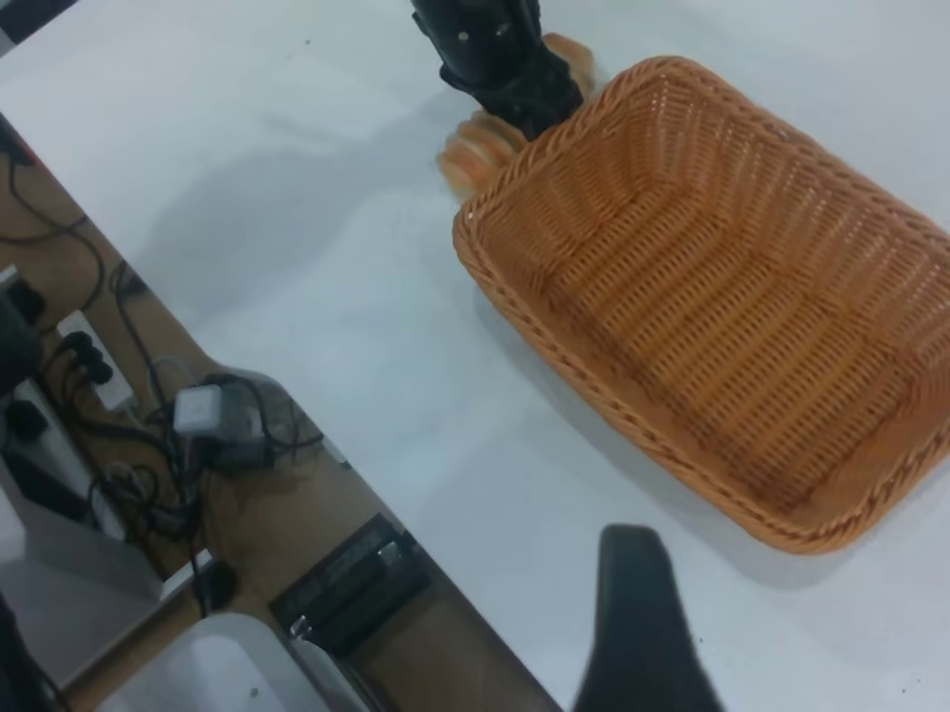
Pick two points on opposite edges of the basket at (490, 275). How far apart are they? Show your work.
Physical size ≈ 29.0 cm
Opposite edges: (539, 138), (941, 459)
Apparent size = sqrt((941 - 539)^2 + (459 - 138)^2) = 514 px
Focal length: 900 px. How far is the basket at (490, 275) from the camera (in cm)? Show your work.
Depth = focal length * physical size / apparent size = 900 * 29.0 / 514 = 50.8 cm
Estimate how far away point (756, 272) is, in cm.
59.2
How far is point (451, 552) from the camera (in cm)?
56.5
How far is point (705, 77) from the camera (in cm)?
57.0
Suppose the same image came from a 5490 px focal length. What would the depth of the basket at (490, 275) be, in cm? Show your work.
Depth = focal length * physical size / apparent size = 5490 * 29.0 / 514 = 309.7 cm
